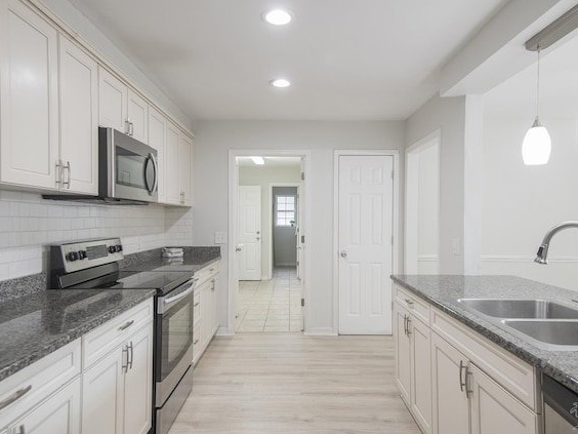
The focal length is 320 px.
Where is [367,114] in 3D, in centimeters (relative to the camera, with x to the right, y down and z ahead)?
(86, -112, 350)

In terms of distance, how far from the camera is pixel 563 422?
845 mm

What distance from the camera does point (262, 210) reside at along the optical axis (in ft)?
23.4

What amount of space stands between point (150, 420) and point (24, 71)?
6.04ft

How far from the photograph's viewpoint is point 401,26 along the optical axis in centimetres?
187

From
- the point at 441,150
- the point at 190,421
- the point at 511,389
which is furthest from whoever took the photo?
the point at 441,150

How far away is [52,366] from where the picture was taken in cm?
111

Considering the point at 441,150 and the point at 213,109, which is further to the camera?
the point at 213,109

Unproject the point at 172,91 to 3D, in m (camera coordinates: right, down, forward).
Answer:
(-1.06, -1.14, 2.99)

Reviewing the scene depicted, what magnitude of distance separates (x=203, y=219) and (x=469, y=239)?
8.93 ft

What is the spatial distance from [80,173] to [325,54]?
5.55 ft

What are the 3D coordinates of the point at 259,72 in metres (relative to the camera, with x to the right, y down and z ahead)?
(-0.22, -1.13, 2.53)

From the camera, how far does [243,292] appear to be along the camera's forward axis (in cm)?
586

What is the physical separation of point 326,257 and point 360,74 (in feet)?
6.59

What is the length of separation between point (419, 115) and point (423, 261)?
1717 millimetres

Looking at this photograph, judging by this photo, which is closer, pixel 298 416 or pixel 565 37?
pixel 565 37

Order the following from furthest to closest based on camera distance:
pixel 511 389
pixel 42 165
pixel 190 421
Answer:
pixel 190 421, pixel 42 165, pixel 511 389

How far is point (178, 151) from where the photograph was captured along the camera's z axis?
3199mm

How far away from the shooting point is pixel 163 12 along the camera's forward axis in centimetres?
182

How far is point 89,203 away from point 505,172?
4.19m

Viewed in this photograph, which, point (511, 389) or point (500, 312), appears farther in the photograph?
point (500, 312)

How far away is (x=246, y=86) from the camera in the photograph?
2.81 m

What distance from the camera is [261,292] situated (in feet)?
19.2
